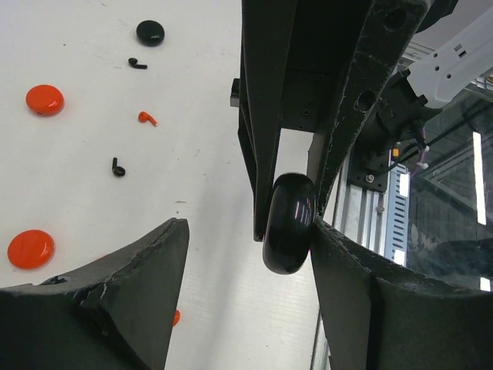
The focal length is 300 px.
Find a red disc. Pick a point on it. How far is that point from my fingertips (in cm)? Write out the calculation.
Where the fingertips would meet: at (247, 224), depth ≈ 14.9 cm
Red disc: at (31, 248), depth ≈ 36.7 cm
Ahead = object depth - fingertip depth = 36.7 - 14.9 = 21.8 cm
Right of the fingertips ≈ -26.4 cm
Down from the fingertips ≈ 5.6 cm
Distance = √(ahead² + right² + down²) = √(21.8² + (-26.4)² + 5.6²) = 34.7 cm
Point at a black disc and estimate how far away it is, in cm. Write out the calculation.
Position in the image: (293, 204)
Opposite edges: (281, 273), (299, 174)
Span in pixels = √((299 - 281)² + (273 - 174)²) = 101 px
Physical span ≈ 4.5 cm
Depth = focal length × physical span / span in pixels = 300 × 4.5 / 101 = 13.4 cm
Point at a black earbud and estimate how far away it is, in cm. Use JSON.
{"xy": [132, 61], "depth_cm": 51.2}
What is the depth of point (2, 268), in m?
0.368
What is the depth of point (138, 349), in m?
0.085
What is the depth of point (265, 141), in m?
0.143
